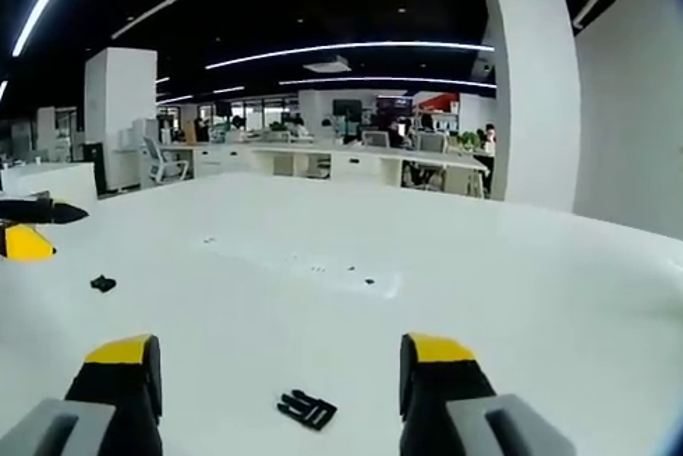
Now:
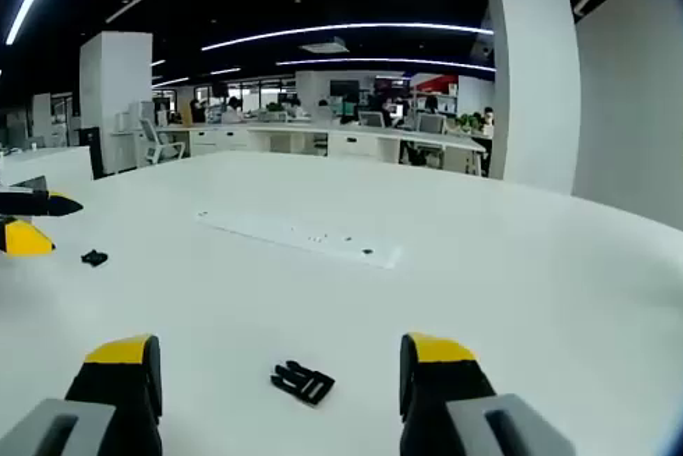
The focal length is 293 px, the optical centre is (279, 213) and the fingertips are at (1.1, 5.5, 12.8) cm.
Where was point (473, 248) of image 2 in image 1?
[472, 274]
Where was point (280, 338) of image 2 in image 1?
[285, 367]
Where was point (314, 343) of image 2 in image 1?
[317, 372]
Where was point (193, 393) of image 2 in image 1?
[197, 419]
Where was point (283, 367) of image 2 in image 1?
[289, 396]
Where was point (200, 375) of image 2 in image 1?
[207, 402]
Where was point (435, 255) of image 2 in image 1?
[435, 282]
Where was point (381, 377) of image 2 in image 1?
[382, 401]
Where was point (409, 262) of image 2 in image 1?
[409, 290]
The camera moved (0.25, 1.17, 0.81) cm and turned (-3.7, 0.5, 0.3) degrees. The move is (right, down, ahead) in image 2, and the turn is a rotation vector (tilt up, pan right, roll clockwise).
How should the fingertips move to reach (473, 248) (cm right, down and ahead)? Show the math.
In image 1: (472, 274)
Lens distortion: too large to triangulate
Depth ≈ 28.6 cm
Right of the camera ≈ 22.6 cm
Down from the camera ≈ 4.2 cm
Offset = (right, down, depth) − fingertips = (22.6, 4.2, 28.6) − (1.1, 5.5, 12.8) = (21.5, -1.3, 15.8) cm
Would closing now pinch that exact spot? no
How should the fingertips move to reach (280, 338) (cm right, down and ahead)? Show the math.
In image 1: (285, 367)
Lens distortion: too large to triangulate
Depth ≈ 17.9 cm
Right of the camera ≈ 0.1 cm
Down from the camera ≈ 8.2 cm
Offset = (right, down, depth) − fingertips = (0.1, 8.2, 17.9) − (1.1, 5.5, 12.8) = (-1.0, 2.7, 5.1) cm
Would closing now pinch that exact spot? no
